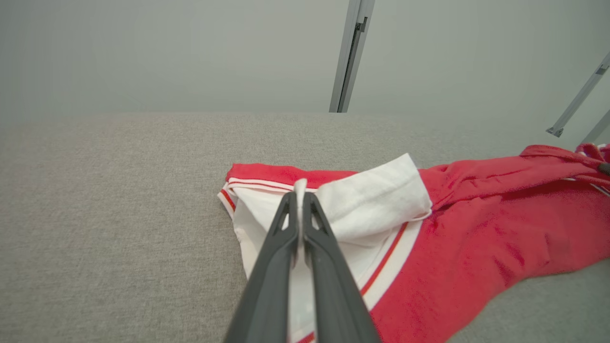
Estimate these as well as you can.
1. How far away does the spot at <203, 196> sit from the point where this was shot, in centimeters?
about 21.3 centimeters
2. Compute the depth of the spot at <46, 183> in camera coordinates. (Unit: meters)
about 0.210 meters
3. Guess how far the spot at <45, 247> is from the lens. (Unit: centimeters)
about 15.9 centimeters
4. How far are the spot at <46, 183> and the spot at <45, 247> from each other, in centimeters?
about 8.8 centimeters
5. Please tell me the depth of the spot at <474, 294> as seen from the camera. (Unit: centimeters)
about 16.1 centimeters
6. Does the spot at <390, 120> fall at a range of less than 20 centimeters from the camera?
no
